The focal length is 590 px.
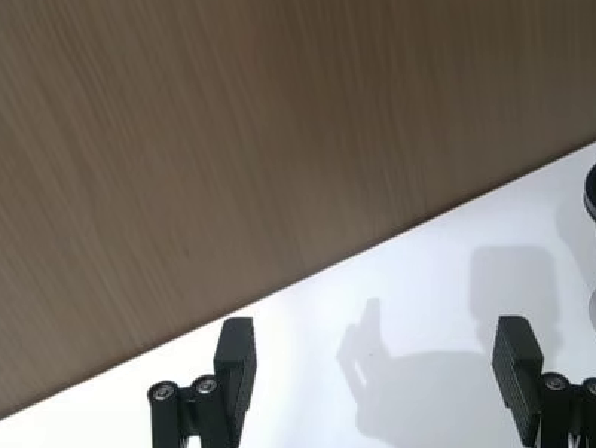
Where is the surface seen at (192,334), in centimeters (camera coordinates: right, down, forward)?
(-6.7, 7.1, 38.5)

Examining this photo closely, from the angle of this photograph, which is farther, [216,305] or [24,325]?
[216,305]

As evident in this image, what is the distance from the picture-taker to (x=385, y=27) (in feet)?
1.217

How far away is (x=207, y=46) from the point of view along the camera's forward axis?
0.334 meters

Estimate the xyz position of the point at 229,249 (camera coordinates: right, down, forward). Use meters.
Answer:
(-0.044, 0.016, 0.391)

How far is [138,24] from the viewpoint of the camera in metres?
0.316

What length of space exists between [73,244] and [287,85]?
15.7 centimetres

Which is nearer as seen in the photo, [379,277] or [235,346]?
[235,346]

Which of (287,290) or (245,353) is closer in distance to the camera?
(245,353)

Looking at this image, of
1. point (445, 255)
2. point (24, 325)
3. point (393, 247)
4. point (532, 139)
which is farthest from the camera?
point (532, 139)

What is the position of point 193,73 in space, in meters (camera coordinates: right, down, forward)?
(-0.058, -0.085, 0.337)

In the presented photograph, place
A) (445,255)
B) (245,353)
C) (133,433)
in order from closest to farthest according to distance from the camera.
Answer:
1. (245,353)
2. (133,433)
3. (445,255)

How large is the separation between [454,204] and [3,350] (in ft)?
1.056

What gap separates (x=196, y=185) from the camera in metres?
0.365

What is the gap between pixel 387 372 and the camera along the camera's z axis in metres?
0.312

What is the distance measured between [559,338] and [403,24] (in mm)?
217

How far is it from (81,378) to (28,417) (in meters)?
0.039

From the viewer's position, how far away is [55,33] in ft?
0.996

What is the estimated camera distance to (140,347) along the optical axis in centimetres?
39.4

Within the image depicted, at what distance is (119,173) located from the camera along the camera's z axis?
0.344m

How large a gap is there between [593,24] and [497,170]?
13.6 cm

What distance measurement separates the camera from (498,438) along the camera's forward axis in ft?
0.852

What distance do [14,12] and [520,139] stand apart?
0.355 m
